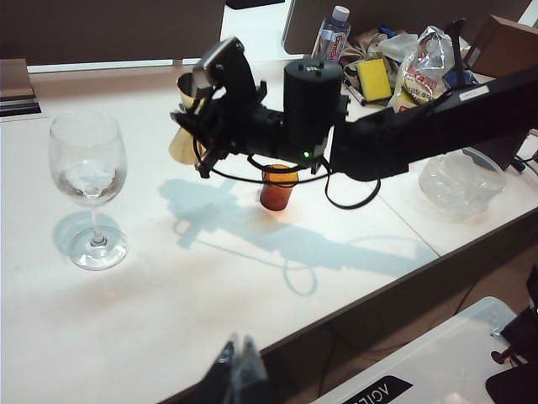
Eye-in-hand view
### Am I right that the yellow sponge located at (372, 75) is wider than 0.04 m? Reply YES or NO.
YES

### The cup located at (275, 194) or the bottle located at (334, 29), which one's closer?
The cup is in front.

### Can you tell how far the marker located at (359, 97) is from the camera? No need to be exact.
Somewhere near 1.03 m.

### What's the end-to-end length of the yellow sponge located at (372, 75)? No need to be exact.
0.10 m.

